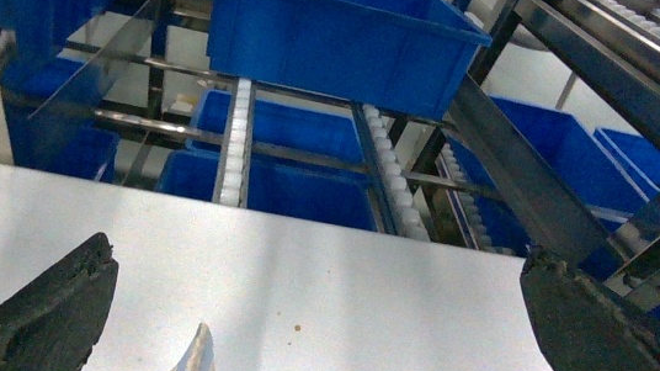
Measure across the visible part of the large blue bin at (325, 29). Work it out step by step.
Real size ≈ 44.2 cm
Edges: (213, 4), (468, 63)
Size in the image = sqrt((468 - 213)^2 + (63 - 4)^2) = 262 px
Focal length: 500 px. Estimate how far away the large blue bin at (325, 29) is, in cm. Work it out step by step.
Distance from the camera = focal length * real size / size in the image = 500 * 44.2 / 262 = 84.4 cm
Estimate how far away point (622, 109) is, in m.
0.706
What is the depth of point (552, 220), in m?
0.662
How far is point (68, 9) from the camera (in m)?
0.776
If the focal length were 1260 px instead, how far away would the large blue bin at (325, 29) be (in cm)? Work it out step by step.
Distance from the camera = focal length * real size / size in the image = 1260 * 44.2 / 262 = 212.6 cm
